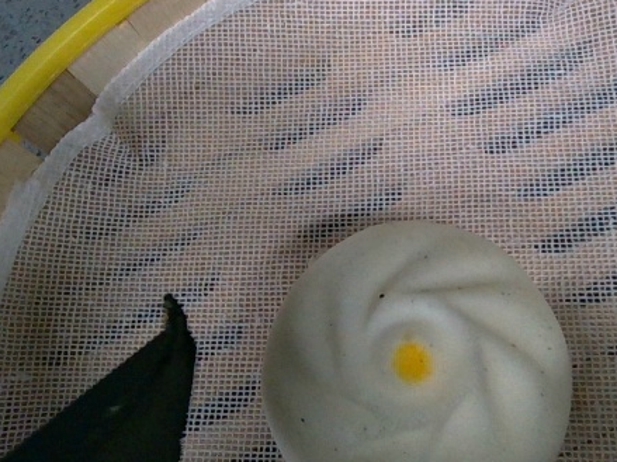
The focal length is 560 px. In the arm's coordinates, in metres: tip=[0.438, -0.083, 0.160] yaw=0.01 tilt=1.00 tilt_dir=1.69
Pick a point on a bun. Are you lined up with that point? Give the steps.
Bun: at (412, 385)
Spot straight below the gripper: (405, 341)
Gap right in the picture ≈ 0.002 m
Gap up in the picture ≈ -0.010 m
Picture right, in the arm's axes = (cos(yaw), sin(yaw)) = (cos(0.01), sin(0.01)) = (1.000, 0.010)
Picture up, in the arm's axes = (-sin(yaw), cos(yaw)) = (-0.010, 1.000)
Move = gap right · picture right + gap up · picture up = 0.002 · (1.000, 0.010) + (-0.010) · (-0.010, 1.000) = (0.002, -0.010) m
Target = tip + move = (0.438, -0.083) + (0.002, -0.010) = (0.440, -0.093) m
Length of the move = √(0.002² + (-0.010)²) = 0.010 m
Lined up (within 0.02 m)? 0.010 < 0.02, so yes
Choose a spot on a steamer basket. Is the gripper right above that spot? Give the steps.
Steamer basket: at (63, 103)
Spot straight below the gripper: (405, 341)
Gap right in the picture ≈ -0.072 m
Gap up in the picture ≈ 0.052 m
Picture right, in the arm's axes = (cos(yaw), sin(yaw)) = (cos(0.01), sin(0.01)) = (1.000, 0.010)
Picture up, in the arm's axes = (-sin(yaw), cos(yaw)) = (-0.010, 1.000)
Move = gap right · picture right + gap up · picture up = -0.072 · (1.000, 0.010) + 0.052 · (-0.010, 1.000) = (-0.073, 0.051) m
Target = tip + move = (0.438, -0.083) + (-0.073, 0.051) = (0.365, -0.032) m
Length of the move = √((-0.073)² + 0.051²) = 0.089 m
Lined up (within 0.02 m)? 0.089 ≥ 0.02, so no
